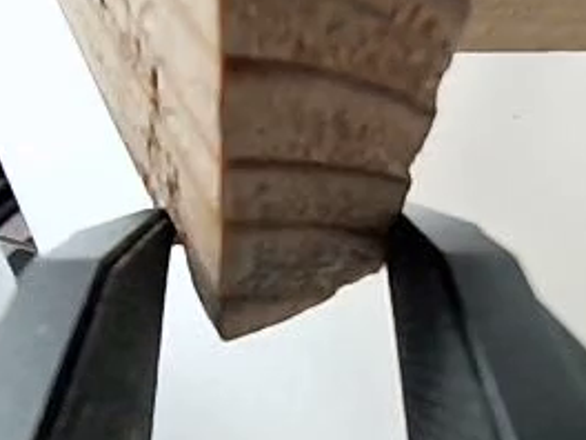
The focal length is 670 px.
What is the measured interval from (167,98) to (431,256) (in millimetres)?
37

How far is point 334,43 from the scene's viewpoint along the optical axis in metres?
0.07

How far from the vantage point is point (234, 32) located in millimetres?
64

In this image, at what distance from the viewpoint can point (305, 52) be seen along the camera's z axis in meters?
0.07

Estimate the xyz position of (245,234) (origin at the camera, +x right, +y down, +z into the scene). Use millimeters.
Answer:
(-6, 2, 81)

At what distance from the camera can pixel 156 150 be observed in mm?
95

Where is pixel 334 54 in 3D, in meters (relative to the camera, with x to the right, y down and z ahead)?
(0.004, -0.017, 0.069)

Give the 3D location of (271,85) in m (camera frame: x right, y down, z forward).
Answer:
(-0.002, -0.014, 0.069)

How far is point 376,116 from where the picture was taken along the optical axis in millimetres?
75

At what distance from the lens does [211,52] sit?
66mm

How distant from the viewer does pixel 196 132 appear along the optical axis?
76 mm

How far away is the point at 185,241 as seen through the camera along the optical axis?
0.311 feet

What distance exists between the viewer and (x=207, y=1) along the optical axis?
0.06 m
